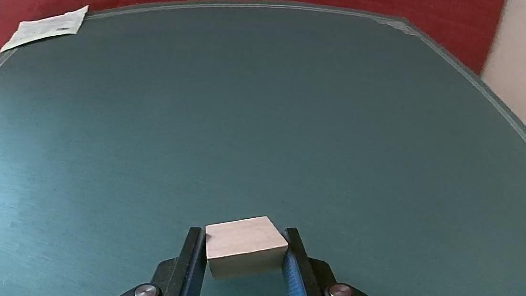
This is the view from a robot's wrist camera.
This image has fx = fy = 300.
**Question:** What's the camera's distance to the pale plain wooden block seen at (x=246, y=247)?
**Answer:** 9.8 cm from the camera.

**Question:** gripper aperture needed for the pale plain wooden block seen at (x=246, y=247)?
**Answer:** Just about 2.8 cm.

